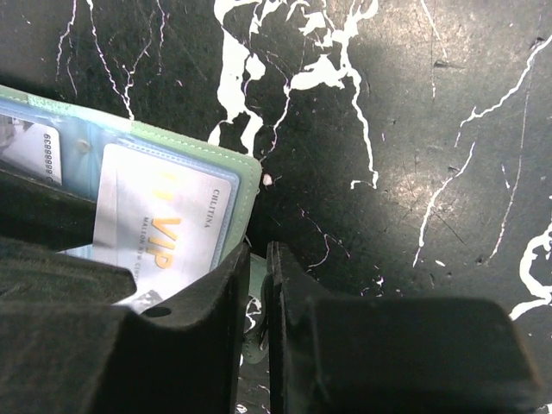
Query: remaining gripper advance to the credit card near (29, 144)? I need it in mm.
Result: 32 mm
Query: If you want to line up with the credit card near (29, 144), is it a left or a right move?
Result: left
